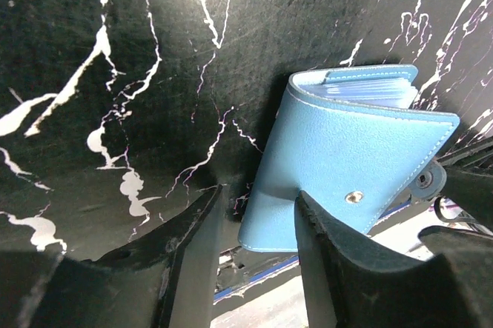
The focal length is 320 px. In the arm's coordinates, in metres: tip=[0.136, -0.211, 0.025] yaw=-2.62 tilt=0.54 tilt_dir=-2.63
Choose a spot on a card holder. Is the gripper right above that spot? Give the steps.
Card holder: pixel (353, 144)
Going straight down, the gripper lands at: (255, 189)
Gap right in the picture ≈ 0.035 m
Gap up in the picture ≈ 0.029 m
Picture right, in the arm's axes = (cos(yaw), sin(yaw)) = (cos(-2.62), sin(-2.62)) = (-0.867, -0.498)
Picture up, in the arm's axes = (-sin(yaw), cos(yaw)) = (0.498, -0.867)
Move = gap right · picture right + gap up · picture up = 0.035 · (-0.867, -0.498) + 0.029 · (0.498, -0.867) = (-0.016, -0.043) m
Target = tip + move = (0.136, -0.211) + (-0.016, -0.043) = (0.120, -0.254) m
Distance to move = √((-0.016)² + (-0.043)²) = 0.046 m
Lined up (within 0.02 m)? 0.046 ≥ 0.02, so no
